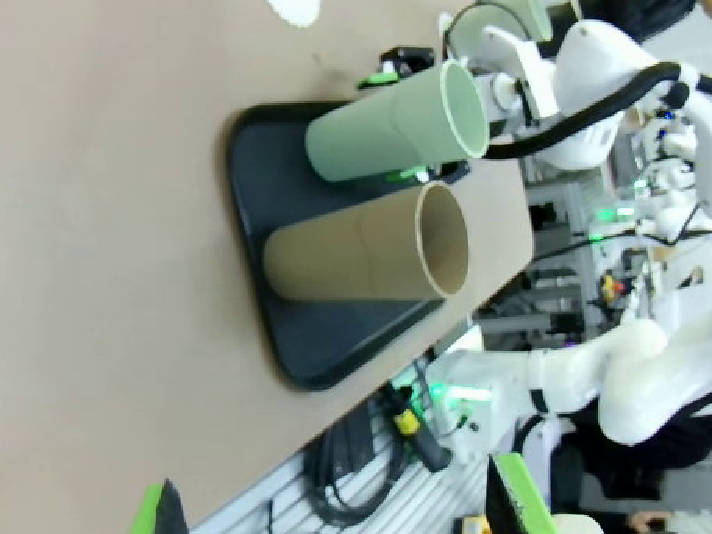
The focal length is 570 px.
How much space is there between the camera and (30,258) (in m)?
0.32

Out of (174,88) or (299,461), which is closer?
(174,88)

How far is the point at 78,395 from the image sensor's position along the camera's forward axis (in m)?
0.33

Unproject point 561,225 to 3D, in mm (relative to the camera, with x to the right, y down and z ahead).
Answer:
(927, -184, 2449)

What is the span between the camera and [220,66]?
1.527ft

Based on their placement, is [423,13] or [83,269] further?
[423,13]

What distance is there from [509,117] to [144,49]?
36.9cm

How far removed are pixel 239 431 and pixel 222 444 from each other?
2.1 centimetres

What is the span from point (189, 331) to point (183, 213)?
91mm

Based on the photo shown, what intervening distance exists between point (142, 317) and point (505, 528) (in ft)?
1.07

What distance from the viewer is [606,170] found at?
208.9cm

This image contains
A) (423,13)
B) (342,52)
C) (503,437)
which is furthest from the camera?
(503,437)

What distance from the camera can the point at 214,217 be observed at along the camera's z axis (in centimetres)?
44.5

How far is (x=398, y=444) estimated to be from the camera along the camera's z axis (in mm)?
881

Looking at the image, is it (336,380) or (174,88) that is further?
(336,380)

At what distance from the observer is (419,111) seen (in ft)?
1.53

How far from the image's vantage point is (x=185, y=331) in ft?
1.34

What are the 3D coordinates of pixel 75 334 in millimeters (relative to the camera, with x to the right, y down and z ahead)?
(-180, 44, 335)

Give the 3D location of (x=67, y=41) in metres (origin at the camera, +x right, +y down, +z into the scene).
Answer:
(-0.201, -0.161, 0.344)

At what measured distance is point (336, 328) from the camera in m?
0.56

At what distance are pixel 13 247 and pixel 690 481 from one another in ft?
13.84

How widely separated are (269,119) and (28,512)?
0.38m

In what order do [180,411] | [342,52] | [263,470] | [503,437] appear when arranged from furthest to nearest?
[503,437] > [342,52] > [263,470] > [180,411]
